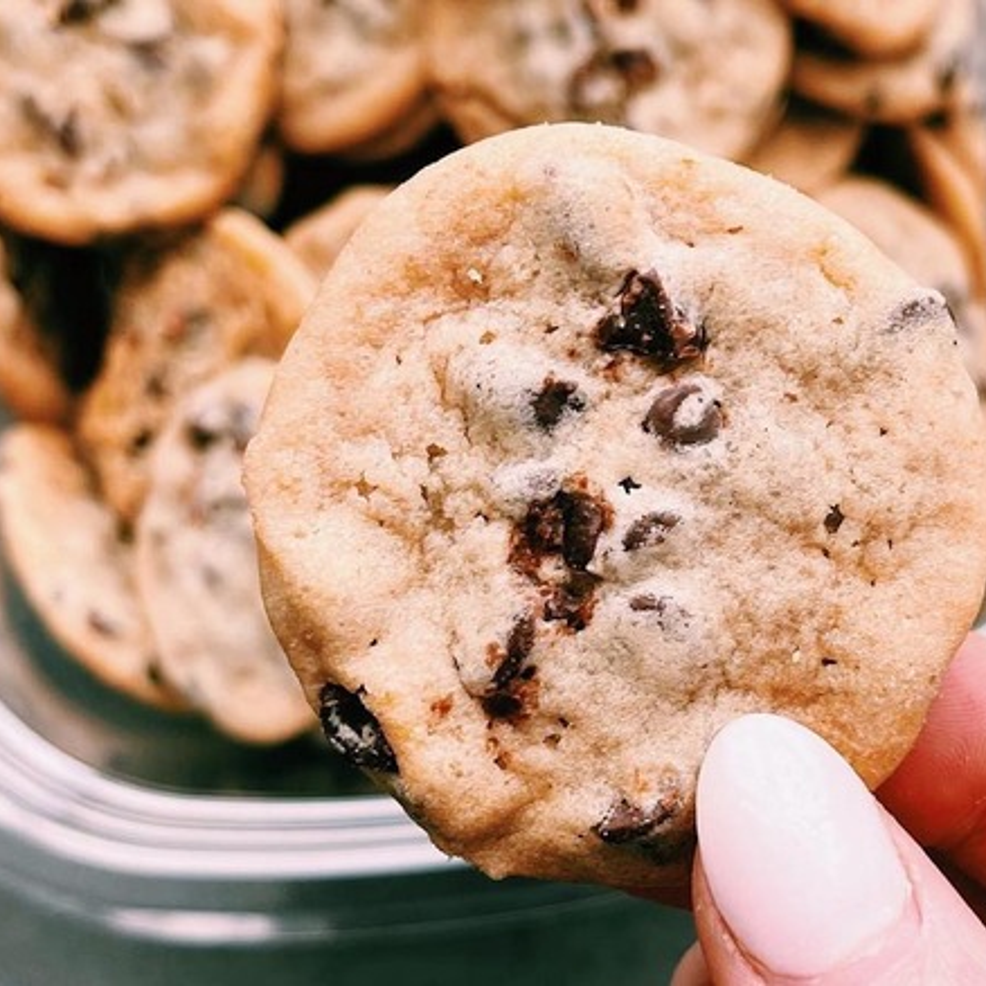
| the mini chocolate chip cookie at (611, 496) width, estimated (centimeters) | 4.9 |
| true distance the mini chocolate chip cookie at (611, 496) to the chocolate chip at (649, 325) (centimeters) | 1.2 |
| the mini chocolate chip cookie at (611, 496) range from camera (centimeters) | 15.2 |
